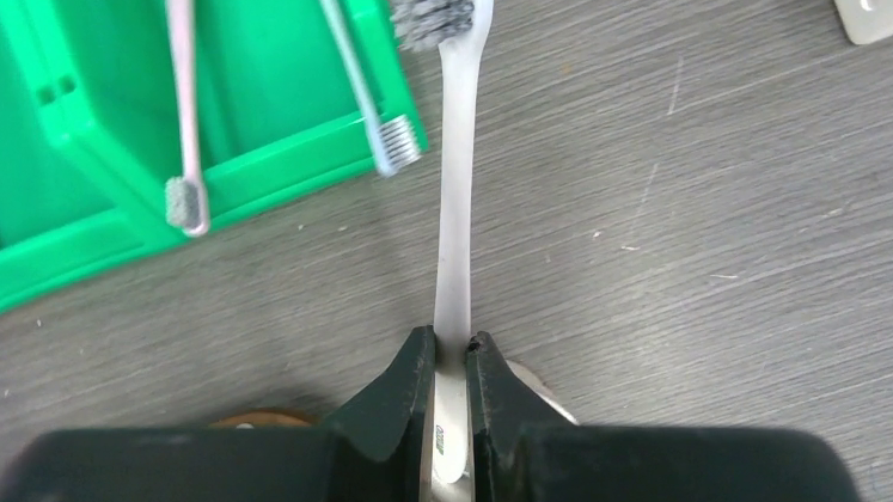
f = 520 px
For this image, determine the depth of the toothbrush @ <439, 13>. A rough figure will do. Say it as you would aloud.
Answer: Ten centimetres.
